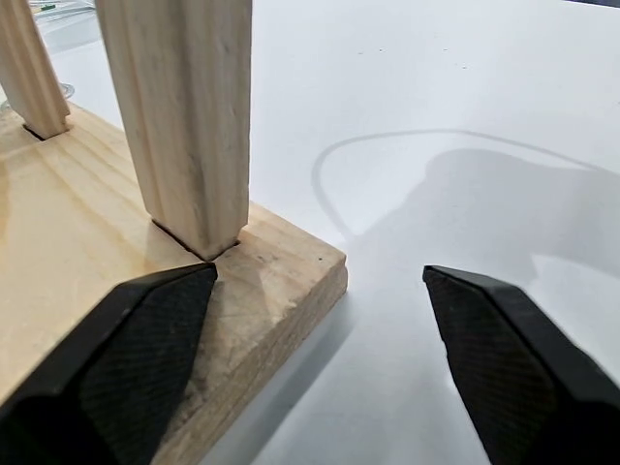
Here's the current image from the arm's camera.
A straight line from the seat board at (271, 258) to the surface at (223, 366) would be 39 millimetres long.
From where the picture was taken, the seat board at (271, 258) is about 103 millimetres away.
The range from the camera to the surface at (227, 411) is 83 millimetres.
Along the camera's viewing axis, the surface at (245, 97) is 80 millimetres out.
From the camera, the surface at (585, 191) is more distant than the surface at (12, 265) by 51 millimetres.
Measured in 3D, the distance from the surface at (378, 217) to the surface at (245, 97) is 91 millimetres.
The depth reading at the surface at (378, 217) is 151 millimetres.
